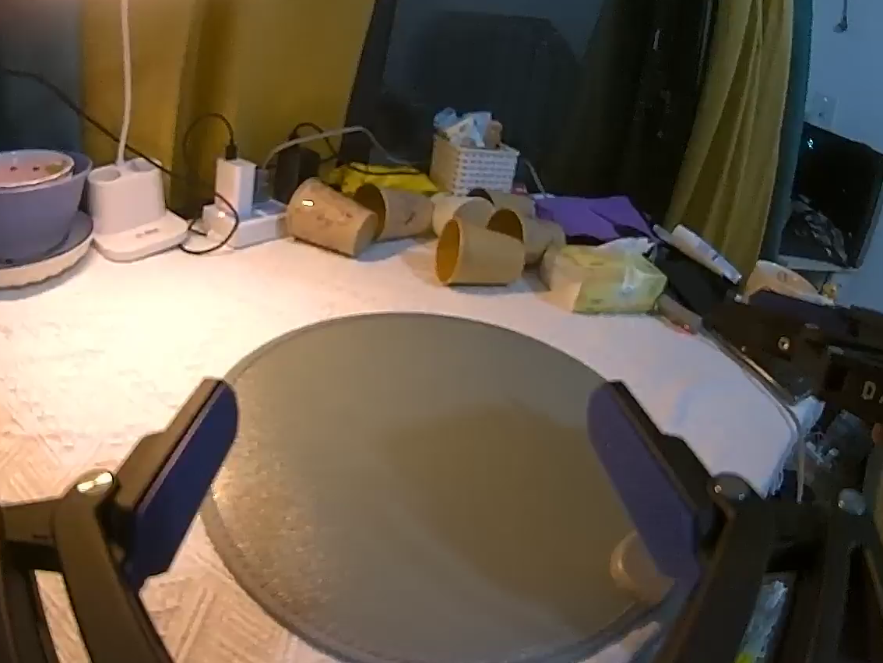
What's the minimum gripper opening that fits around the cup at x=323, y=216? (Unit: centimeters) 6.3 cm
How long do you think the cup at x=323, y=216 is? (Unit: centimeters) 10.1 cm
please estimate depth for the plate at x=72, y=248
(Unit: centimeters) 36.1 cm
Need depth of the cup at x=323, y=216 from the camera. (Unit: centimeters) 50.7 cm
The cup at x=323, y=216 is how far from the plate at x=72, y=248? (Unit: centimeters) 26.5 cm
